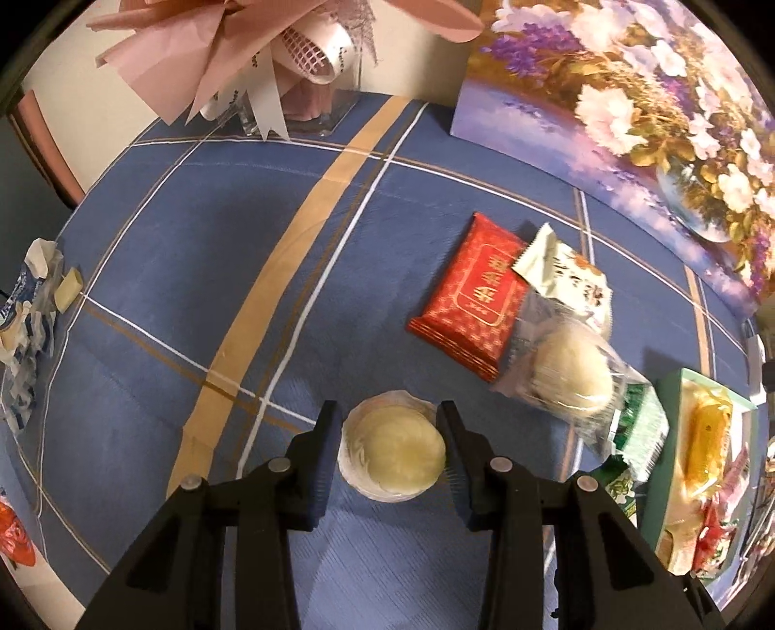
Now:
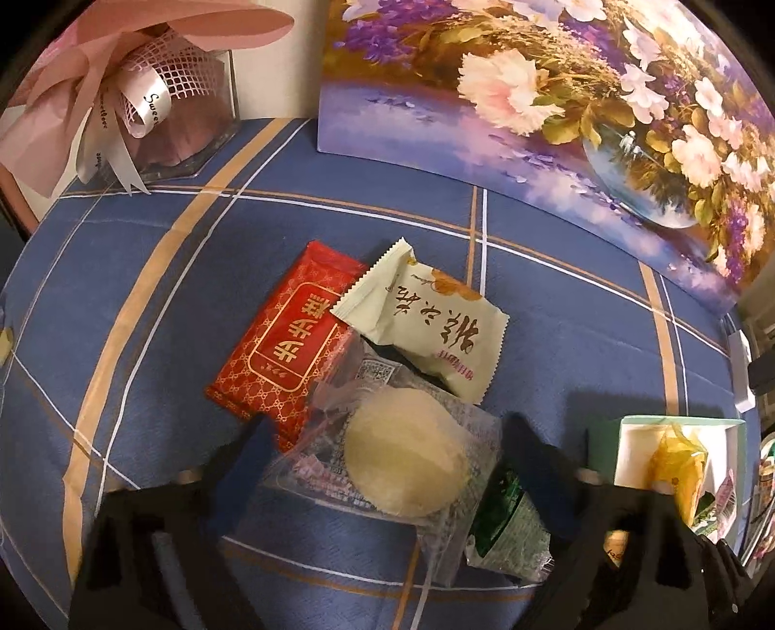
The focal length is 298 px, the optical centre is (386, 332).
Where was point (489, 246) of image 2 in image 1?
[592, 237]
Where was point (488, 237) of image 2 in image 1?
[591, 230]
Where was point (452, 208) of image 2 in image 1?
[564, 203]
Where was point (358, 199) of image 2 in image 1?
[498, 184]
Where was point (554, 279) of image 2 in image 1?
[633, 269]
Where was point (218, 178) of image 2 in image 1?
[358, 141]
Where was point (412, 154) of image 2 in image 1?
[532, 154]
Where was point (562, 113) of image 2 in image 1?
[646, 143]
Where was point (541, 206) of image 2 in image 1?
[620, 211]
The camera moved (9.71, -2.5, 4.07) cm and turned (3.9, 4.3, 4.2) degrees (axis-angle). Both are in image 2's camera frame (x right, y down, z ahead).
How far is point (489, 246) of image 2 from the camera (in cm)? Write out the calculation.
Match in image 1: (592, 237)
Lens distortion: too large to triangulate
Depth by eye ≈ 20.2 cm
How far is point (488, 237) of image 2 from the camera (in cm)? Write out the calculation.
Match in image 1: (591, 230)
Lens distortion: too large to triangulate
Depth by eye ≈ 20.6 cm
